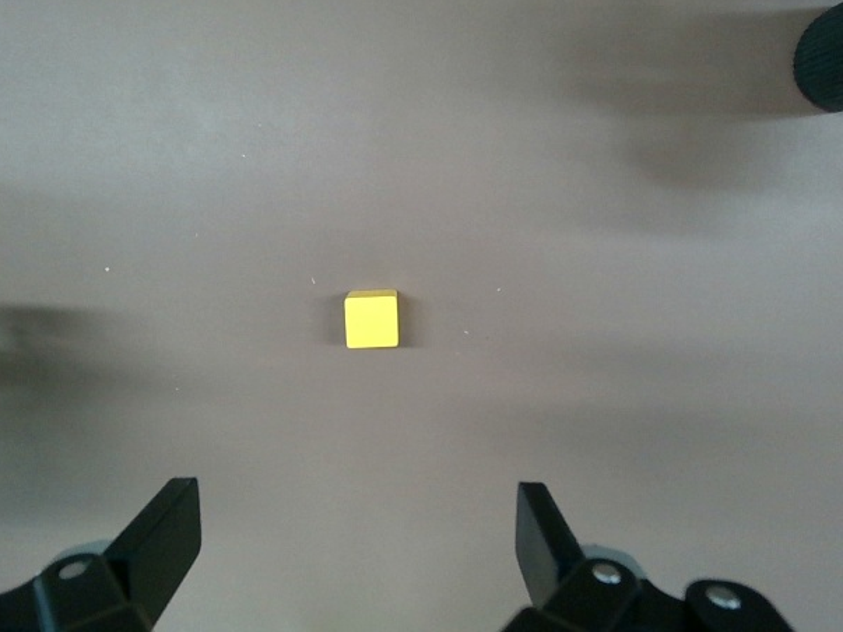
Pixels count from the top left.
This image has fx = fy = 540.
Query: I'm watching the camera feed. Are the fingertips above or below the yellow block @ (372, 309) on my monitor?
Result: below
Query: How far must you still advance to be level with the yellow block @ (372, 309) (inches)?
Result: about 14.0 in
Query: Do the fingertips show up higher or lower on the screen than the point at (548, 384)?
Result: lower
